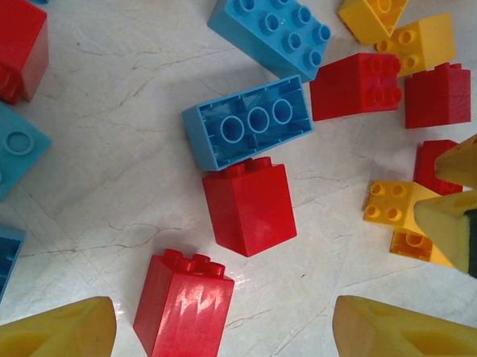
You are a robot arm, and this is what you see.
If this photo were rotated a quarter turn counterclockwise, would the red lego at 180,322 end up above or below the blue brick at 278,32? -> below
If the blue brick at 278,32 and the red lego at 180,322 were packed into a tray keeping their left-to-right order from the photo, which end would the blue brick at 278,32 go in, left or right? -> right
